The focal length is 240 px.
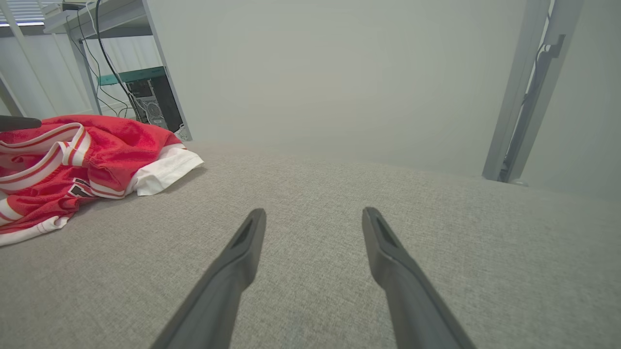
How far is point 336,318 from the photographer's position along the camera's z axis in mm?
122

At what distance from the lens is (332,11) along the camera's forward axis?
0.481m

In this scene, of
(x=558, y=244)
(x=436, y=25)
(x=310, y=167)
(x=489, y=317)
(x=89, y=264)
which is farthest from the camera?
(x=436, y=25)

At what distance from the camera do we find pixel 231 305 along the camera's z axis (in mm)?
69

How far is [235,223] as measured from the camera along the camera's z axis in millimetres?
201

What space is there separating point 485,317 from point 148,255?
21.9cm

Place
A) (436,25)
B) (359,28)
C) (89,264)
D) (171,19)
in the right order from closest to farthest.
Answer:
1. (89,264)
2. (436,25)
3. (359,28)
4. (171,19)

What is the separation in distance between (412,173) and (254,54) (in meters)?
0.541

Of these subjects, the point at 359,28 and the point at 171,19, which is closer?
the point at 359,28

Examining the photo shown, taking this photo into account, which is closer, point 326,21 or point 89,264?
point 89,264

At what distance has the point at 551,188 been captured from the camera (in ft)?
1.453

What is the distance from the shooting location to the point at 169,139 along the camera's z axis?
321 millimetres

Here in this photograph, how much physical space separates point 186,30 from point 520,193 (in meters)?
0.855

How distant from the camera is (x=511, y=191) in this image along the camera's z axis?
22.1cm

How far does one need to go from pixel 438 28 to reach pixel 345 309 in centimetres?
50.4

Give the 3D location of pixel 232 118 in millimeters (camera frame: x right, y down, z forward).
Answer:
(-246, -239, 755)

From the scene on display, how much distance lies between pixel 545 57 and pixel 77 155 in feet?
2.154

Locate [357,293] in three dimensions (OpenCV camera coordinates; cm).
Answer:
(2.7, 5.6, 13.3)

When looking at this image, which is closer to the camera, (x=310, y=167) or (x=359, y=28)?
(x=310, y=167)

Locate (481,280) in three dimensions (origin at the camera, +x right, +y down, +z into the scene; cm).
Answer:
(9.7, 4.9, 13.2)

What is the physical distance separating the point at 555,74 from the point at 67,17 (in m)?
1.653

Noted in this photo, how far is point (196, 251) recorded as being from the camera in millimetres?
177

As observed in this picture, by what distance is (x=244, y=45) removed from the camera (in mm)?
610
